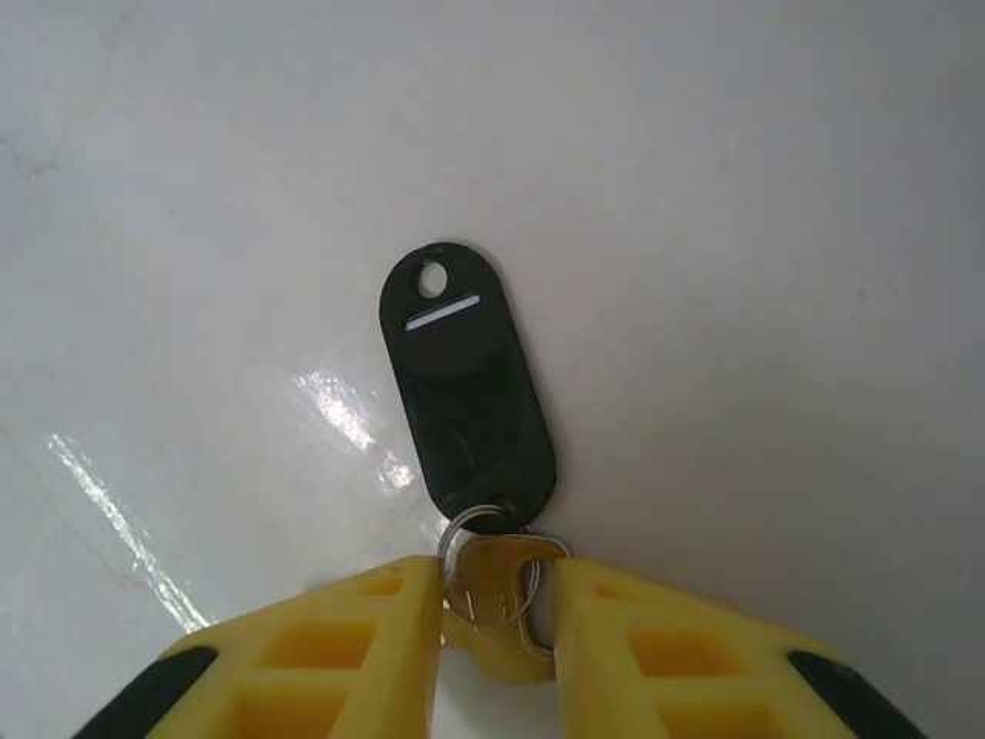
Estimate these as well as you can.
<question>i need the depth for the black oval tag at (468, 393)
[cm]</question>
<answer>9.9 centimeters.</answer>
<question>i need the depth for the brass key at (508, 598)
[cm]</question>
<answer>9.6 centimeters.</answer>
